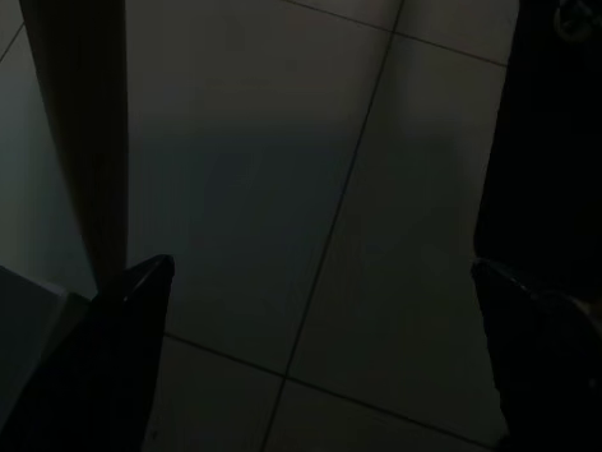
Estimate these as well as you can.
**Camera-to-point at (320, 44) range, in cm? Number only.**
86.1

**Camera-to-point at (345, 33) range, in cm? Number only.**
86.8

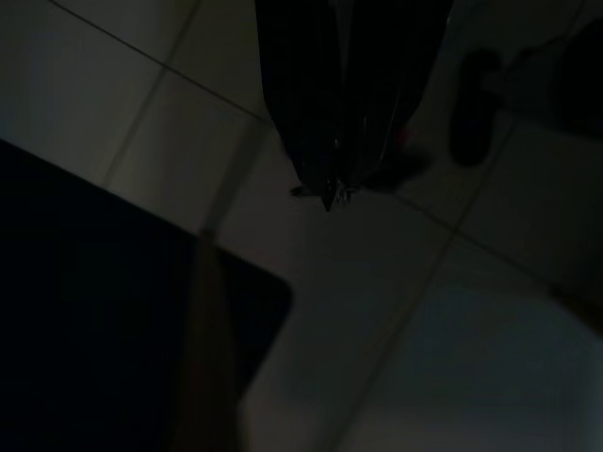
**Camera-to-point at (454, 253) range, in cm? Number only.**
70.8

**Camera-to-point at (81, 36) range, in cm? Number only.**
63.8

